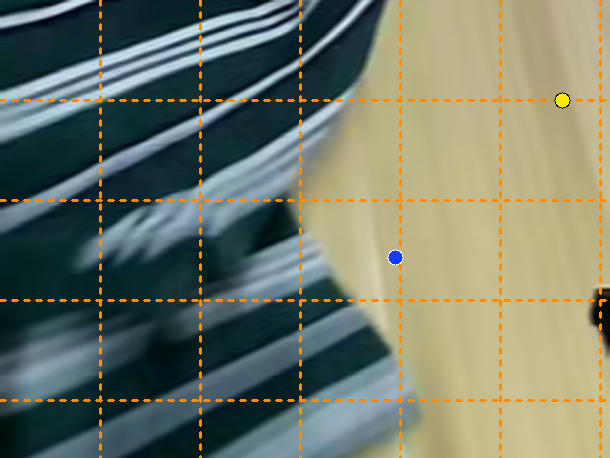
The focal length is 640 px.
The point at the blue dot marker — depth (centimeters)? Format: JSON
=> {"result_cm": 18.9}
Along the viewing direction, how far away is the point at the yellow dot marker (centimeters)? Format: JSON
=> {"result_cm": 28.7}
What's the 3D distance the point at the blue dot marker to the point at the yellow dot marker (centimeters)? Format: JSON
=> {"result_cm": 14.5}
